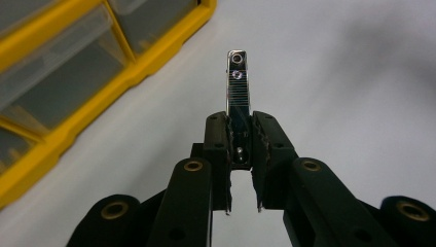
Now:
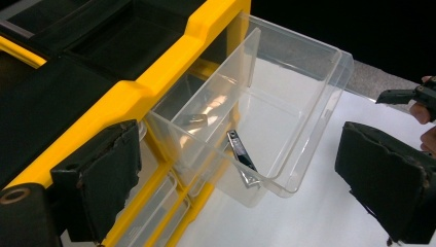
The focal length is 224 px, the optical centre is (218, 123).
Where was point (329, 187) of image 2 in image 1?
[334, 77]
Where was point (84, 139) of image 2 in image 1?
out of view
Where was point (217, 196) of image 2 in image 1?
[176, 64]
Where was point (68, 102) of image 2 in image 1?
out of view
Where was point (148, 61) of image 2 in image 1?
out of view
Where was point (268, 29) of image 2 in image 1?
out of view
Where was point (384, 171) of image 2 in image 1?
on the gripper
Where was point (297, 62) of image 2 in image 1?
out of view
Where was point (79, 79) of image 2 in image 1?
out of view
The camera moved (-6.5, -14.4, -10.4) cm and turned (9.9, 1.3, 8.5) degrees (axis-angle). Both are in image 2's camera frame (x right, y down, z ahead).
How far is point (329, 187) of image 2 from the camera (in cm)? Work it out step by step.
Match in image 1: (334, 77)
Lens distortion: small
With the camera's turn undone = (334, 77) rotated by (-9.9, -1.3, -8.5) degrees = (320, 101)
Parallax in y = 101 - 187 = -86 px
Pixels from centre = 101 - 123 = -22 px
Depth = (focal length * move down - pixels from centre * move ahead) / parallax = (224 * (-14.4) - (-22) * (-10.4)) / (-86) = (-3225.6 - 228.8) / (-86) = -3454.4 / (-86) = 40.2 cm
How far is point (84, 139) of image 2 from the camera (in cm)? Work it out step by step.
Match in image 1: out of view, so can't triangulate
Depth by eye ~ 10.5 cm
